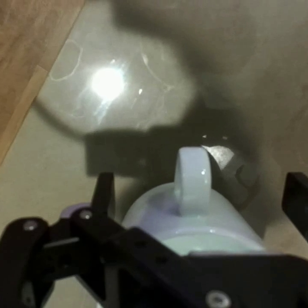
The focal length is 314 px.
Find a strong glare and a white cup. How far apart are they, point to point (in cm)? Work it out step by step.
Strong glare: at (108, 83), depth ≈ 18.1 cm
White cup: at (157, 213), depth ≈ 15.7 cm
Difference in the image plane ≈ 7.6 cm
Depth difference = 18.1 - 15.7 = 2.4 cm
Distance = sqrt(difference in the image plane^2 + depth difference^2) = sqrt(7.6^2 + 2.4^2) = 8.0 cm
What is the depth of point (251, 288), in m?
0.081
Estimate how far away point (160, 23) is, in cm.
17.0
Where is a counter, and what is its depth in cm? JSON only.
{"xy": [55, 162], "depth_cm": 19.7}
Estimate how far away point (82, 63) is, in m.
0.177
